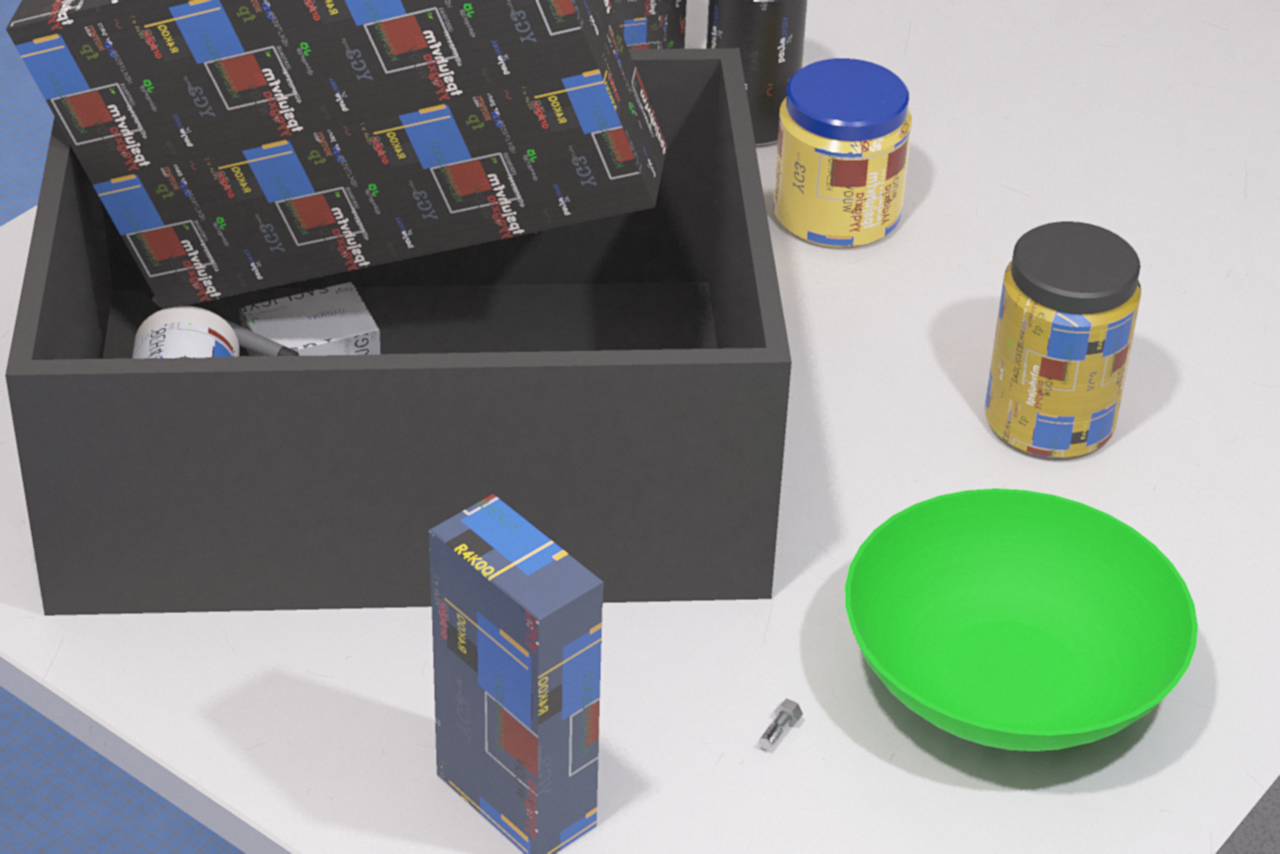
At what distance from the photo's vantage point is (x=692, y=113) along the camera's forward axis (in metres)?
1.604

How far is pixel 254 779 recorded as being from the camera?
1360 mm

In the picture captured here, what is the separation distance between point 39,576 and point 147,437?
0.386 feet

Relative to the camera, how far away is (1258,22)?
1.954 m

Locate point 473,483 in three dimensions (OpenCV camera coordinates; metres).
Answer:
(-0.088, 0.030, 1.403)

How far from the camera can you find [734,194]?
1517 millimetres

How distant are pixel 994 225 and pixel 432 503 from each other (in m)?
0.514

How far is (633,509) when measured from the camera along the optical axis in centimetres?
142.2

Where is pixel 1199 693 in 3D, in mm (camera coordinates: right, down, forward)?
(302, 144, 1426)

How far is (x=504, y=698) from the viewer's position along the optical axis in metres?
1.269

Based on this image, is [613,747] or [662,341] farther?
[662,341]

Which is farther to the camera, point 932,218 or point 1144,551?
point 932,218

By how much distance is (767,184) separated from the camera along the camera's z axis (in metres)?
1.777

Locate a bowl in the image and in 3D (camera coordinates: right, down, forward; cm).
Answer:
(1020, 617), at (21.0, 10.5, 146.0)

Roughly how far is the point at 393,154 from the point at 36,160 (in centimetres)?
150.2

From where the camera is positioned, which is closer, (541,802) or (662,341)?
(541,802)

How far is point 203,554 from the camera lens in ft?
4.670

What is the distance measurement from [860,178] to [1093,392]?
0.780 feet

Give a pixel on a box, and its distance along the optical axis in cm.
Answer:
[316,322], 160.1 cm
